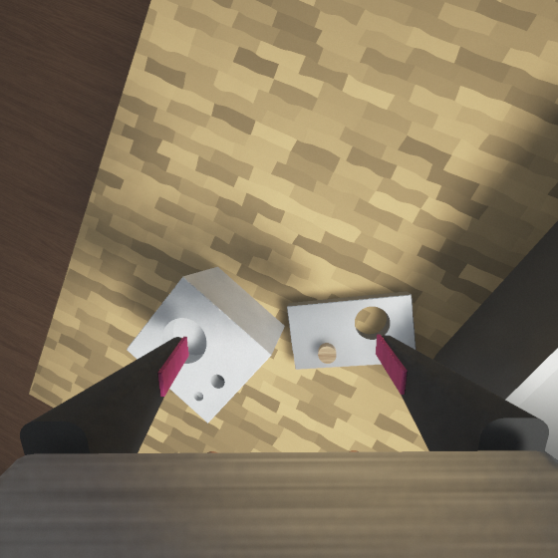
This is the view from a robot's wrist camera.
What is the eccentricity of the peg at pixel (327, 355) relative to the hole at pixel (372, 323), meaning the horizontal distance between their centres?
~4 centimeters.
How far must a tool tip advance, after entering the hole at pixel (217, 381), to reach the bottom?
~1 centimeter.
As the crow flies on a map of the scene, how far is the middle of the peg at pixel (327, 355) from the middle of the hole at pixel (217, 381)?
~6 centimeters.
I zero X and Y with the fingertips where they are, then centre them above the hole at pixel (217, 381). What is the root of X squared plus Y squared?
~5 centimeters.
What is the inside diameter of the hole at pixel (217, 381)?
~1 centimeter.
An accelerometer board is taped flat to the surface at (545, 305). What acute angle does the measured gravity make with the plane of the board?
~0°.
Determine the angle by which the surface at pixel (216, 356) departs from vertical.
~90°.
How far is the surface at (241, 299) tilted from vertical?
~0°.
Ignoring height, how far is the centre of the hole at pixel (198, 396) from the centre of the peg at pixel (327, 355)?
~8 centimeters.
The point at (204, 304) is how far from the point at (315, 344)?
~9 centimeters.
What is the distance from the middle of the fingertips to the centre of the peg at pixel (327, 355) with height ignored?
~3 centimeters.
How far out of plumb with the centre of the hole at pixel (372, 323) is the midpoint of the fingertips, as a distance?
~5 centimeters.
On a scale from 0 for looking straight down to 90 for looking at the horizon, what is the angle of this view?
~12°.
